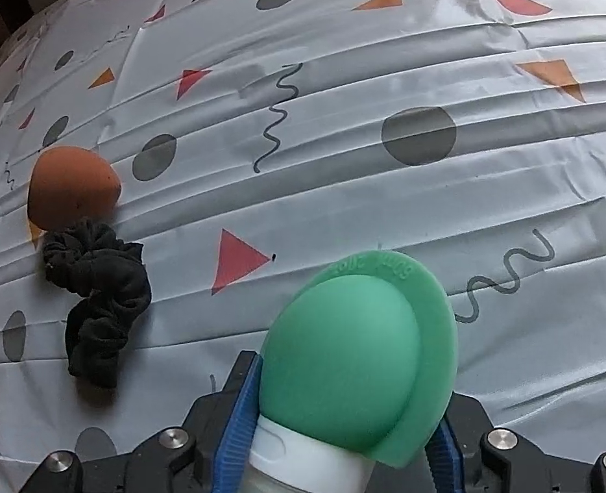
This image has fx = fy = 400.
Of the black scrunchie near x=99, y=305 and the spot at x=369, y=346, the more distant from the viewpoint is the black scrunchie near x=99, y=305.
The brown egg-shaped sponge near x=73, y=188 sits 175 mm from the camera.
The spot at x=121, y=406 sits 149 mm from the camera.
The green silicone squeeze bottle near x=352, y=364 lies at roughly 91 mm from the camera.
Looking through the camera, the spot at x=538, y=123 is about 137 mm away.
From where the picture was taken, the spot at x=112, y=188 is about 186 mm away.
Measured from the camera, the spot at x=17, y=441 is 159 mm away.
